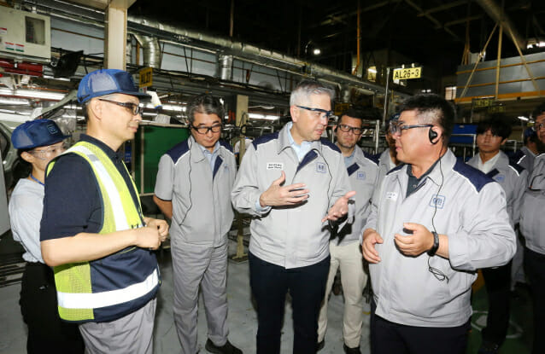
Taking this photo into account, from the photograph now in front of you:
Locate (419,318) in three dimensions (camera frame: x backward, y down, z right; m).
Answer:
(-1.35, 0.69, 0.71)

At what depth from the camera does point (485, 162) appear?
9.96 feet

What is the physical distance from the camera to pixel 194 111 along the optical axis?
2367mm

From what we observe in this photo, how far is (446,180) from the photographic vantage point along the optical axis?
1371mm

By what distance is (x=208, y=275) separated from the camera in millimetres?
2400

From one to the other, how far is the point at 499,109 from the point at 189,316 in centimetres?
664

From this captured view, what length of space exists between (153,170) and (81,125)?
12.3ft

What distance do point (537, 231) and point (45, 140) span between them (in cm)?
348

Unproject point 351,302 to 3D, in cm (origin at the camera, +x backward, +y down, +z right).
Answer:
(-248, 112, 71)

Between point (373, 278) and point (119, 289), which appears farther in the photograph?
point (373, 278)

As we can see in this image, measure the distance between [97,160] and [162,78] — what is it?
14.1 ft

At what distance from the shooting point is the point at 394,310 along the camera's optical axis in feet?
4.61

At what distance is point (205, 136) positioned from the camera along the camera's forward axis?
2.37 meters

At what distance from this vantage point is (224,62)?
5.92 m

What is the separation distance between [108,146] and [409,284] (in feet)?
5.26

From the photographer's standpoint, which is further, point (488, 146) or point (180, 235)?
point (488, 146)

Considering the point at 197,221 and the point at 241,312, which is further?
the point at 241,312

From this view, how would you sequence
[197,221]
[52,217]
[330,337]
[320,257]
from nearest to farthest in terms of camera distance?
[52,217] → [320,257] → [197,221] → [330,337]

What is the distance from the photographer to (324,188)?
1.86m

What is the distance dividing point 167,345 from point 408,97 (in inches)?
112

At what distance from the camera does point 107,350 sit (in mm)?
1251

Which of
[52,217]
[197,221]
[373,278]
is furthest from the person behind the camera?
[197,221]

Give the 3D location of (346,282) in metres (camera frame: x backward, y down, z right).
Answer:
(-2.54, 0.97, 0.68)
